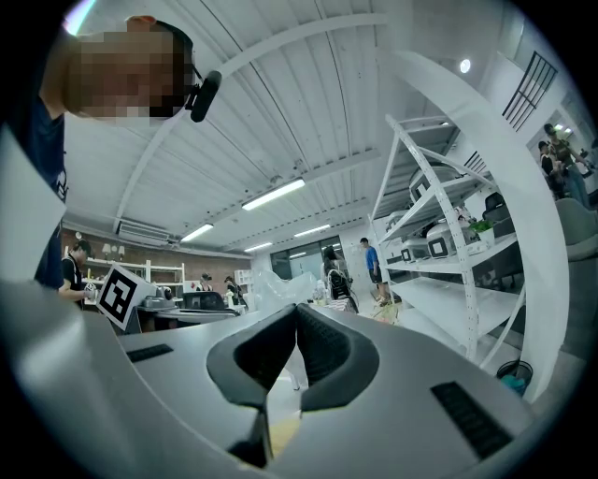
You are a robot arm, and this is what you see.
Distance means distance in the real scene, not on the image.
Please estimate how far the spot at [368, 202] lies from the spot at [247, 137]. Roughly 3.6 meters.
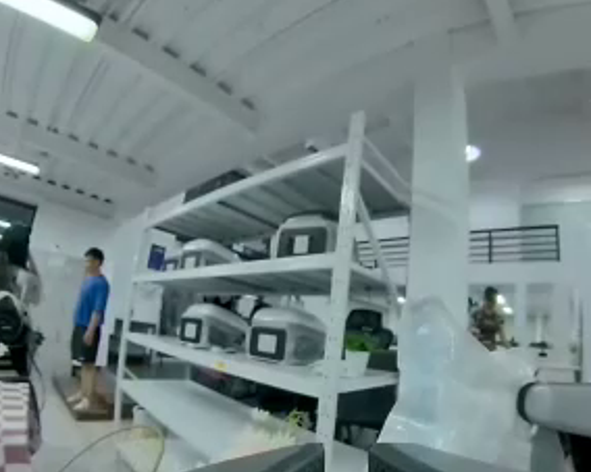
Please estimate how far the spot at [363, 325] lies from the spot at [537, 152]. Roughly 5.5 meters.
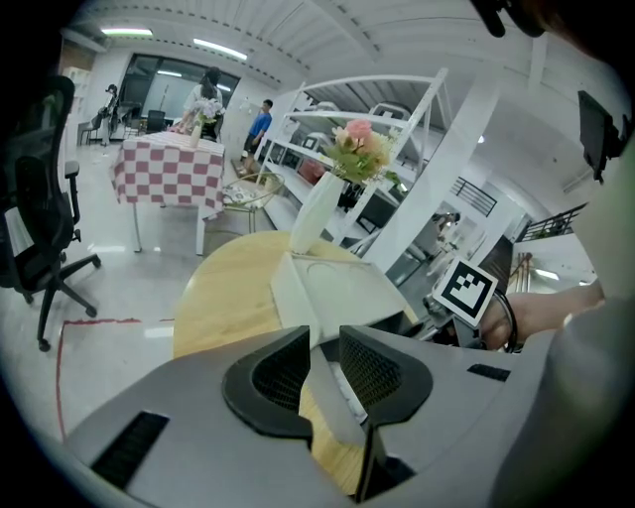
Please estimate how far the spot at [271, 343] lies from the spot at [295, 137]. Roughly 6.1 meters.
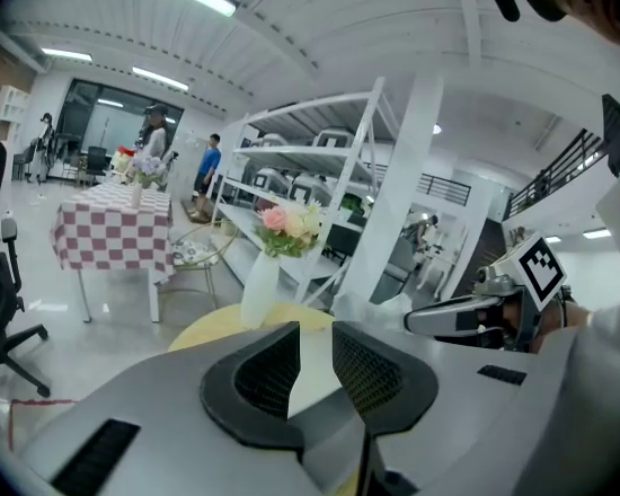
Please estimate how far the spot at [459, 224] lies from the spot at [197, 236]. Roughly 7.4 meters.
